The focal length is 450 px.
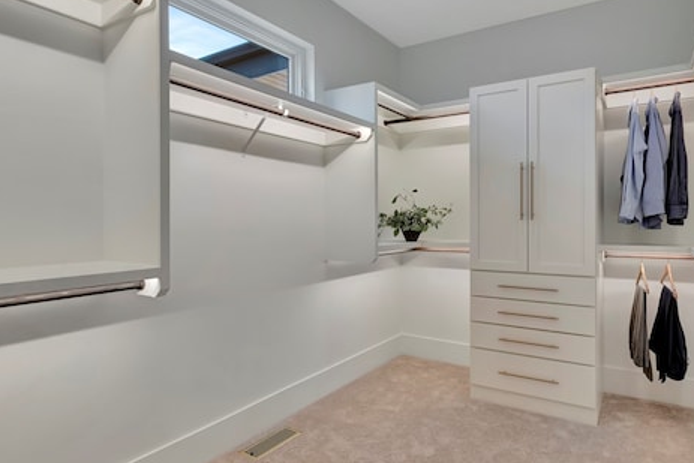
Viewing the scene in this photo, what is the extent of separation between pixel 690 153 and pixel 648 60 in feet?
2.38

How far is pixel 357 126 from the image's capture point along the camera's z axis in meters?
2.65

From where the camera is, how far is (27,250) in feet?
5.23

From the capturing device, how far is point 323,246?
2.97 metres

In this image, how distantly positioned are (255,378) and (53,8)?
186cm

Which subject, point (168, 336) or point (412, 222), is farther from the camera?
point (412, 222)

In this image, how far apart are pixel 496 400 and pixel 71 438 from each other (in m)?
2.26

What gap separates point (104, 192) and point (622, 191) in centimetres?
268

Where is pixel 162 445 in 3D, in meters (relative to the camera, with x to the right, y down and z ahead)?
(-0.82, 0.97, 2.05)

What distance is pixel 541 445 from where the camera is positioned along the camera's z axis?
7.36 feet

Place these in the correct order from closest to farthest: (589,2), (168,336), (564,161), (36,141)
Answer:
(36,141) → (168,336) → (564,161) → (589,2)

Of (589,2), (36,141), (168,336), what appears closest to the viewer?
(36,141)

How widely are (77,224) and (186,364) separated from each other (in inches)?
32.6

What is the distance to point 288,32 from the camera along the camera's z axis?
280 cm

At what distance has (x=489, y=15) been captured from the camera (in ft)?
10.8

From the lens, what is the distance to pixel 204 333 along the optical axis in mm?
2241

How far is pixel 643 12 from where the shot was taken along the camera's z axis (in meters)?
2.90

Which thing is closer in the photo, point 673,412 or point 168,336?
point 168,336

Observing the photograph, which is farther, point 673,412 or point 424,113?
point 424,113

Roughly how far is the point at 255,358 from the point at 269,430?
0.42m

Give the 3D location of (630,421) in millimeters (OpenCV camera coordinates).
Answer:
(1657, 1111, 2452)

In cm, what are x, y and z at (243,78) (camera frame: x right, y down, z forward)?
(-44, -66, 199)

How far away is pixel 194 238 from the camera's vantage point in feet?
7.17
